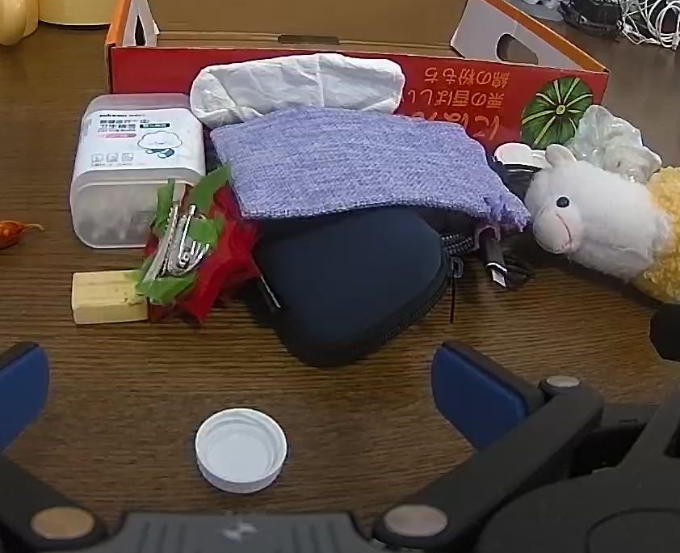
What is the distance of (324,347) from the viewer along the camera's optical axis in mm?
226

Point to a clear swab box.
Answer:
(137, 168)

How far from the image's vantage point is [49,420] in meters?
0.195

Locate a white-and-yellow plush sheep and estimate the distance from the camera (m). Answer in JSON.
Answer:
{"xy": [626, 217], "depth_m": 0.278}

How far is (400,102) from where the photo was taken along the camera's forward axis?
34.6 cm

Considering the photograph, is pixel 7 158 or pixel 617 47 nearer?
pixel 7 158

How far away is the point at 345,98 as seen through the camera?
31.3 centimetres

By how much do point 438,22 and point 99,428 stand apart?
498mm

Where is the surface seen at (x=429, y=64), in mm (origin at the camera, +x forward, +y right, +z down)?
(333, 54, -121)

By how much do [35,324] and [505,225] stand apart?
0.218 metres

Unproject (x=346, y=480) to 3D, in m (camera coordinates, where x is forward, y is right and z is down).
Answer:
(0.201, 0.004, 0.070)

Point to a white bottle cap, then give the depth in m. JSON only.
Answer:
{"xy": [242, 449], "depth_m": 0.194}

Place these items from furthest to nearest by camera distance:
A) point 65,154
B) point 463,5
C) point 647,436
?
point 463,5, point 65,154, point 647,436

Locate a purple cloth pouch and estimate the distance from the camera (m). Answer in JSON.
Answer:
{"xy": [351, 160], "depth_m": 0.264}

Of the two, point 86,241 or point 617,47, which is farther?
point 617,47

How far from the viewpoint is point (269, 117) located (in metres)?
0.295

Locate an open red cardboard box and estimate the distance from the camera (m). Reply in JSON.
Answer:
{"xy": [480, 79], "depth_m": 0.349}

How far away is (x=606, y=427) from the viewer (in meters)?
0.092

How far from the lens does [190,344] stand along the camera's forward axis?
236 millimetres

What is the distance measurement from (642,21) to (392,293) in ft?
2.713

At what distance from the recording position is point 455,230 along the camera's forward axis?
276mm

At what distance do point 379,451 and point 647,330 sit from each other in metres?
0.163

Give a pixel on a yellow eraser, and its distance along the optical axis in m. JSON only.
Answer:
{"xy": [105, 297], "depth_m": 0.230}
